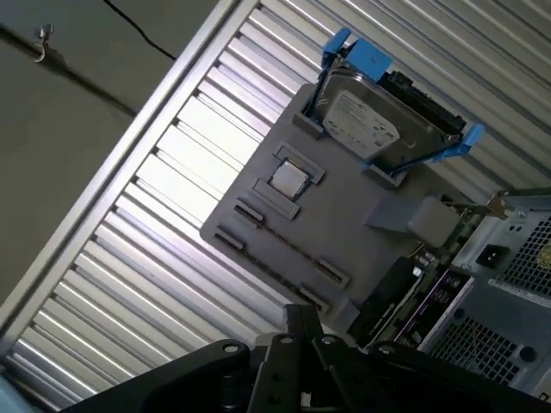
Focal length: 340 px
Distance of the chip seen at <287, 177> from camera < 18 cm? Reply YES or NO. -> NO
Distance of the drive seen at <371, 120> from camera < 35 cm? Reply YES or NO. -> YES
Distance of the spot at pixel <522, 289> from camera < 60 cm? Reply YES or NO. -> YES
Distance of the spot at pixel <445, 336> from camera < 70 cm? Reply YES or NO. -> YES
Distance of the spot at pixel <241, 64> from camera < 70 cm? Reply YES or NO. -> YES
